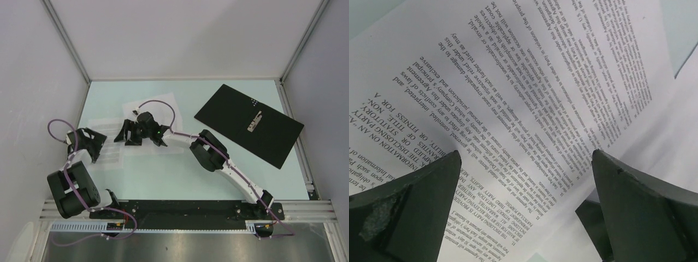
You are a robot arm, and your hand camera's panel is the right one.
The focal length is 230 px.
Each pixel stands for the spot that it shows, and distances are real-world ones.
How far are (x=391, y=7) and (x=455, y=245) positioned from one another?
15.4 centimetres

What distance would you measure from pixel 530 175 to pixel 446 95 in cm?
8.9

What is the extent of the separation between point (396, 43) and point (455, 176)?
81 mm

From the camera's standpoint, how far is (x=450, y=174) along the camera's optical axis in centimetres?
13.4

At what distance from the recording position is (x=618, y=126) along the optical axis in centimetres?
21.7

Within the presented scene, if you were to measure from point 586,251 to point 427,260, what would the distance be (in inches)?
7.75

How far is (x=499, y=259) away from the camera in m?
0.190

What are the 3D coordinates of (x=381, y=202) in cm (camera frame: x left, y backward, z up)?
(4.5, -7.3, -2.2)

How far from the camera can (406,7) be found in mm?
114

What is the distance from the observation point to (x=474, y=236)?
0.566 ft

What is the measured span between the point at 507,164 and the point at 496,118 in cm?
3.6

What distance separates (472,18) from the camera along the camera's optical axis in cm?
13.1

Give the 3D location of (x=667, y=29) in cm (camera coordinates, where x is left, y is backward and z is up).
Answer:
(-13.7, -21.6, 9.7)

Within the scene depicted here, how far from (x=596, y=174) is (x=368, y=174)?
0.429 feet

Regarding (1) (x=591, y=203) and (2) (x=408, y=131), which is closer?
(2) (x=408, y=131)

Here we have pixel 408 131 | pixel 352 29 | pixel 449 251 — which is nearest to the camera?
pixel 352 29

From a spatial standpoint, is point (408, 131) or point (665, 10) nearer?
point (408, 131)

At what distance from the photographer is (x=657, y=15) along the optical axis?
20.5cm

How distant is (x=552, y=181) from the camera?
0.641 feet

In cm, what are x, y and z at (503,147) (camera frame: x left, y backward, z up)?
(1.4, -16.3, -1.1)

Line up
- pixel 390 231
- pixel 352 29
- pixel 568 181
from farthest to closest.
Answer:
pixel 568 181 > pixel 352 29 > pixel 390 231

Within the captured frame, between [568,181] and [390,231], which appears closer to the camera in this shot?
[390,231]

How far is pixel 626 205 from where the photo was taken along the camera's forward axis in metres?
0.098
